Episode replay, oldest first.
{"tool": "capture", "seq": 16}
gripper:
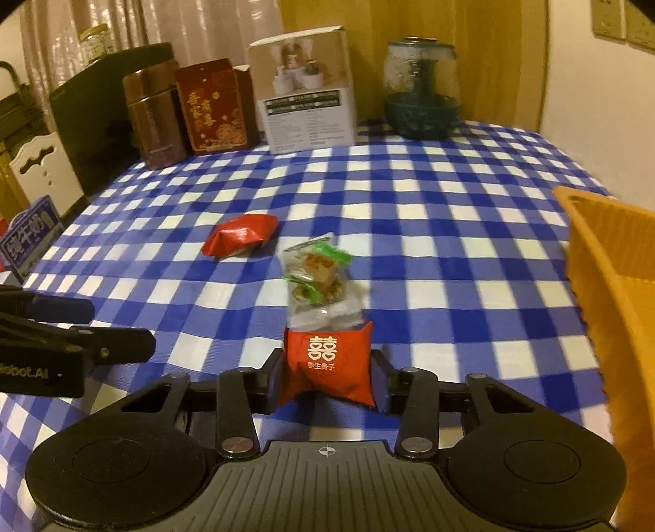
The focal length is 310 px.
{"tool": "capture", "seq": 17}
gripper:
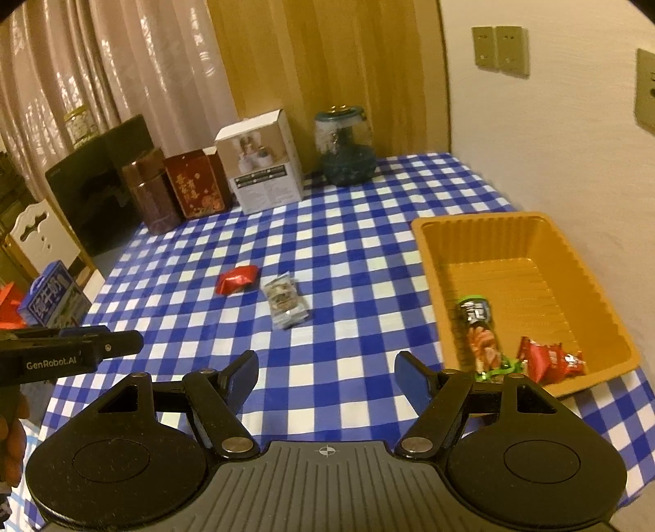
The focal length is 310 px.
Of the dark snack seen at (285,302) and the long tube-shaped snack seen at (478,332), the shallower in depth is the long tube-shaped snack.
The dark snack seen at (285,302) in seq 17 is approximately 0.045 metres in width.
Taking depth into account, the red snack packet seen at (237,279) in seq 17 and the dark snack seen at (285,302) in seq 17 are 0.107 metres apart.
